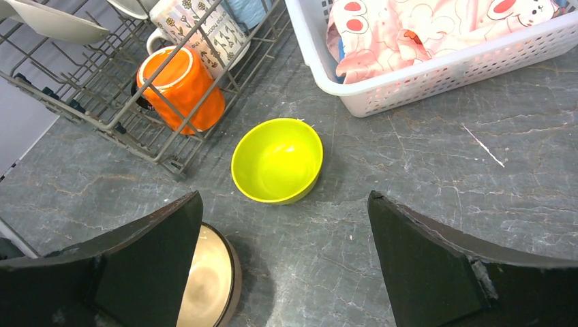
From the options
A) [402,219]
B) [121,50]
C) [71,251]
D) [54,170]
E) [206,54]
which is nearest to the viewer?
[71,251]

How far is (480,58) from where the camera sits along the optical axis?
30.9 cm

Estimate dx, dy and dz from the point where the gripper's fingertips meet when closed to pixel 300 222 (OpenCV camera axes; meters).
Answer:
(0.017, 0.053, 0.209)

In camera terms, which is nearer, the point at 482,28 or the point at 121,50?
the point at 482,28

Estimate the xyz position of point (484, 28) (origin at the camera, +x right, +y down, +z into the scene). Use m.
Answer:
(0.242, -0.167, 0.357)

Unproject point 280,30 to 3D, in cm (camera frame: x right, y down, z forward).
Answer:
(-1.3, -24.3, 53.1)

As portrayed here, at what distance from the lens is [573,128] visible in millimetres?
323

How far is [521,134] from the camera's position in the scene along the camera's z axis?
0.335m

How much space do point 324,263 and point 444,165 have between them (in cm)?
18.0

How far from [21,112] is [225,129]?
49.1 centimetres

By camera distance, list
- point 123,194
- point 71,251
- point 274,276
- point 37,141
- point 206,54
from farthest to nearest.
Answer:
point 37,141 > point 123,194 > point 206,54 > point 274,276 > point 71,251

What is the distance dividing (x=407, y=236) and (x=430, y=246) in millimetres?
16

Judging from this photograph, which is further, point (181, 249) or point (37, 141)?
point (37, 141)

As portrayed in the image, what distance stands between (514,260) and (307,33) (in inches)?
13.60

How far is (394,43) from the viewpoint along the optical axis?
392 mm

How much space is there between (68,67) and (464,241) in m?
0.796

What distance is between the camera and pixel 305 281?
12.80 inches

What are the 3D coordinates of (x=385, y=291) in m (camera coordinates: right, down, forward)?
(0.100, 0.130, 0.300)

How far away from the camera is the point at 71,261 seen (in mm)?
62

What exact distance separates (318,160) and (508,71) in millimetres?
265

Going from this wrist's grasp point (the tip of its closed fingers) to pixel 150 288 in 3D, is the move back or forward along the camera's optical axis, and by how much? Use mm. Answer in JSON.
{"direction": "back", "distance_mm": 56}

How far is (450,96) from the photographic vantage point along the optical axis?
1.252 ft

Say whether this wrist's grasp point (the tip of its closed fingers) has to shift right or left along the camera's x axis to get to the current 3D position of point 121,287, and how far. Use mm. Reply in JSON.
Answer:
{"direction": "left", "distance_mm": 42}

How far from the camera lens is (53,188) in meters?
0.508

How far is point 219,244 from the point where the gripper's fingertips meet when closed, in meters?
0.197

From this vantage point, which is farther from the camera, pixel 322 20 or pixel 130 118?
pixel 130 118

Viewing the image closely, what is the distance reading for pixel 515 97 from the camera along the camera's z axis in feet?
1.172
